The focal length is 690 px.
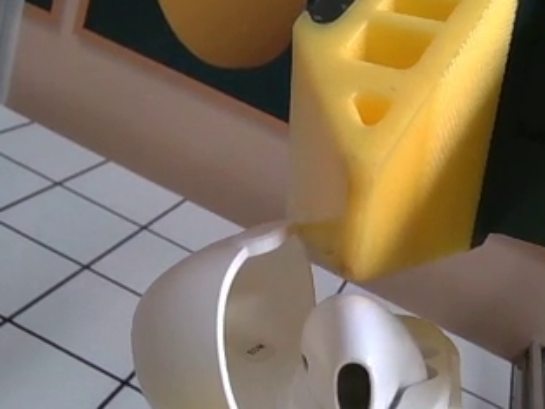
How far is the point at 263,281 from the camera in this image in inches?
3.40

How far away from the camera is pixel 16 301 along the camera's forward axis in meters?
0.544

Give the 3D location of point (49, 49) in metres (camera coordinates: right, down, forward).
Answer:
(-0.260, -0.181, 0.853)

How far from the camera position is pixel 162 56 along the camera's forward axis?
2.655 feet

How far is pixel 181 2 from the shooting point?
0.782 meters

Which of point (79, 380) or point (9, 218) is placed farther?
point (9, 218)

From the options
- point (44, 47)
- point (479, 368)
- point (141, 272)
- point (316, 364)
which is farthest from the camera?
point (44, 47)

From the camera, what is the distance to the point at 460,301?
0.779m

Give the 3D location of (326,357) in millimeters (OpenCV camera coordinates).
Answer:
(6, 17, 73)

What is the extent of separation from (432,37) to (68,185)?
0.665 meters

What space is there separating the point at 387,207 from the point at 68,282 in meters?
0.533

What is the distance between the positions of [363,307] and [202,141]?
759 mm

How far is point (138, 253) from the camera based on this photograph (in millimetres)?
657

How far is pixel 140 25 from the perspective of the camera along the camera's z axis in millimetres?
807

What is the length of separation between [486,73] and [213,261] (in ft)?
0.197

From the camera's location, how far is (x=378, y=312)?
7.5 centimetres

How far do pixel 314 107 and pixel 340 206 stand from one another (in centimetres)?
1.7

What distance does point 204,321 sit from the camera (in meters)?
0.073

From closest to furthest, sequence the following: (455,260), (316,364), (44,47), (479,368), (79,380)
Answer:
(316,364) → (79,380) → (479,368) → (455,260) → (44,47)

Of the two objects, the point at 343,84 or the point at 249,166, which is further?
the point at 249,166

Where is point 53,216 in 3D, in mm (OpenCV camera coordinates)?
(-202, 12, 664)

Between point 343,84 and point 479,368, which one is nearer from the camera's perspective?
point 343,84

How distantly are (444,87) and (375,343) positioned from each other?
4.0 centimetres
